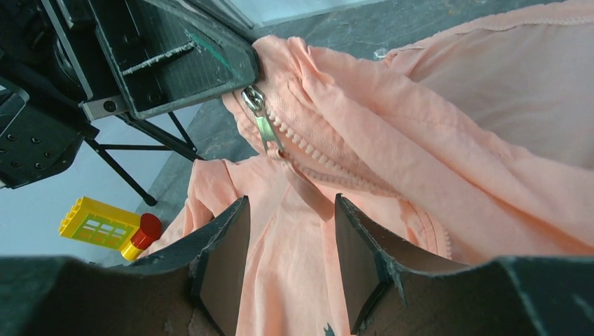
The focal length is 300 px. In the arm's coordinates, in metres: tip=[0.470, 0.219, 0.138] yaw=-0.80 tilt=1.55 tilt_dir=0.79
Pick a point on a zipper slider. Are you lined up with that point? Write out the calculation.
Zipper slider: pixel (252, 96)
Going straight down, the gripper lands at: (395, 268)
Offset right in the image ~ 0.016 m (measured parallel to the ground, though from here the point appears left of the landing spot)
Offset up in the image ~ 0.026 m
Image right, in the arm's axes = (cos(yaw), sin(yaw)) = (cos(-0.80), sin(-0.80)) = (0.697, -0.717)
Image up, in the arm's axes = (-sin(yaw), cos(yaw)) = (0.717, 0.697)
Move = offset right * image right + offset up * image up = 0.016 * (0.697, -0.717) + 0.026 * (0.717, 0.697) = (0.030, 0.007) m
Target = tip + move = (0.470, 0.219) + (0.030, 0.007) = (0.500, 0.226) m
Distance to move = sqrt(0.030**2 + 0.007**2) = 0.031 m
Lined up (within 0.02 m)? 0.031 >= 0.02, so no
